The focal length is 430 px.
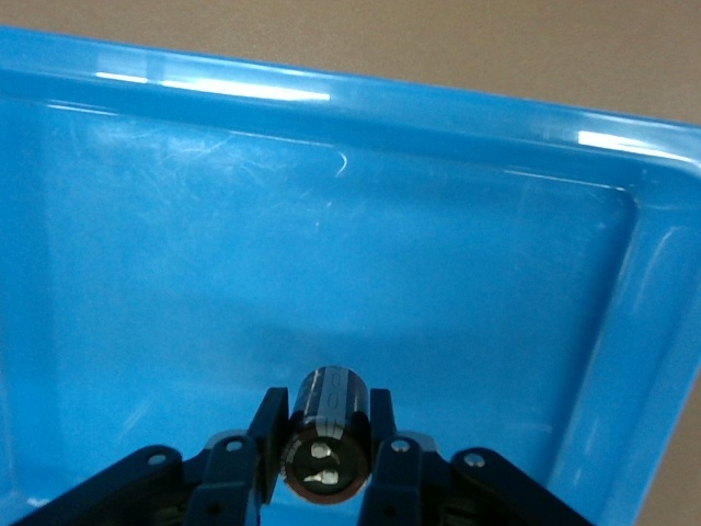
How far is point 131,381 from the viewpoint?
0.21m

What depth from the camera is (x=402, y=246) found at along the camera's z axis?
0.19 metres

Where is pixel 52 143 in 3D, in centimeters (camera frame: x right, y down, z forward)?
(-12.9, -5.3, 18.0)

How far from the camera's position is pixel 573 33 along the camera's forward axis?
0.529 feet

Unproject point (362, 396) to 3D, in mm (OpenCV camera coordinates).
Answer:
(3, 49, 163)

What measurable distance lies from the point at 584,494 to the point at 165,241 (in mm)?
229

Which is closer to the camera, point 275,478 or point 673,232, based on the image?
point 275,478

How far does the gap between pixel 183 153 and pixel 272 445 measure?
12.3 centimetres

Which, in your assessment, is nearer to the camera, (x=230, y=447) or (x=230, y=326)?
(x=230, y=447)

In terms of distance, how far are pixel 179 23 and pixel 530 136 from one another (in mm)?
141

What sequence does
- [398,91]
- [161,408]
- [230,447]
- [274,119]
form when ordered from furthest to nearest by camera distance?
[161,408], [274,119], [398,91], [230,447]

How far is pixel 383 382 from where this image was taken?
0.21 metres

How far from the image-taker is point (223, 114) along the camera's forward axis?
164 mm

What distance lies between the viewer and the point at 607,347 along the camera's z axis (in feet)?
0.63

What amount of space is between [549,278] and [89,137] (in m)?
0.21

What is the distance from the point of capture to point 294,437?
0.450ft

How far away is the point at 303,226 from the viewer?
0.19 m
